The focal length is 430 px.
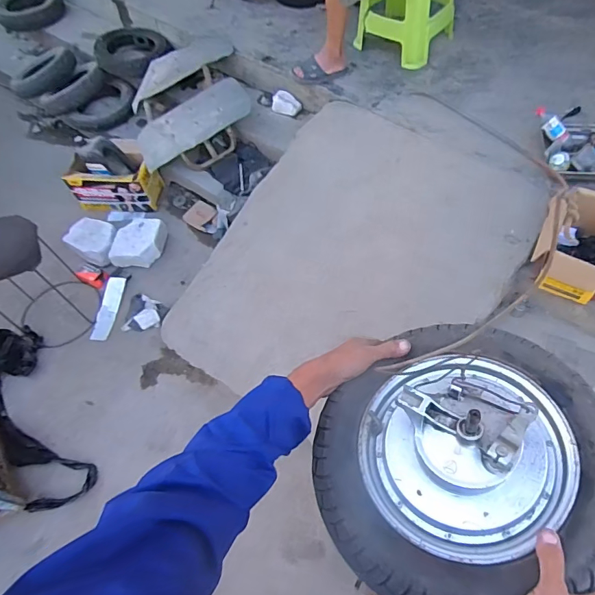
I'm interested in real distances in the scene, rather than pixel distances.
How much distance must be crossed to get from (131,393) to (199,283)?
1.834ft

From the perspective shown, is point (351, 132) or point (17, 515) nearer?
point (17, 515)

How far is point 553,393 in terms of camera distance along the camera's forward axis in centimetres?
53.7

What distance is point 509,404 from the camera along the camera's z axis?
1.663 feet

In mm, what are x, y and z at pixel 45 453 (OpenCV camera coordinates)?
(-972, 613, 1736)

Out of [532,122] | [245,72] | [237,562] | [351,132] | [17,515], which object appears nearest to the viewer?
[237,562]

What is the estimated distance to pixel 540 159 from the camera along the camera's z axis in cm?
168.6

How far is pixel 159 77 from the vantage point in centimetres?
256.6

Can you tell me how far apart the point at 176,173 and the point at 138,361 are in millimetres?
1078

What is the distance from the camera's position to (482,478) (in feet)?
1.520

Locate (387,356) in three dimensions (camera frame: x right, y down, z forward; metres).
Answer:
(0.131, 0.086, 0.615)

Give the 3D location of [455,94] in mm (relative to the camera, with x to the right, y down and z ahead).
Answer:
(743, -935, 2082)

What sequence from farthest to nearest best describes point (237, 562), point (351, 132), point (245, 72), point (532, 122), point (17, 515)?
point (245, 72) → point (351, 132) → point (532, 122) → point (17, 515) → point (237, 562)

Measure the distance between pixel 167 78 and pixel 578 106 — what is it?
6.639 ft

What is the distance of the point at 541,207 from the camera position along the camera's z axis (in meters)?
1.659

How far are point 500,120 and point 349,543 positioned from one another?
6.279ft

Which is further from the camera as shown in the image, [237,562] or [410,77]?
[410,77]

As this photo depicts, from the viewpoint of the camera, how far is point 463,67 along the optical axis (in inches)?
88.22

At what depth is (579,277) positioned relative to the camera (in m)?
1.419

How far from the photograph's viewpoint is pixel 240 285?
1.982 metres

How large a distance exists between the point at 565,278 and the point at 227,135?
173.8cm

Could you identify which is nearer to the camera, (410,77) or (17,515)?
(17,515)

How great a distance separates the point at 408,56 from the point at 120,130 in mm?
1589
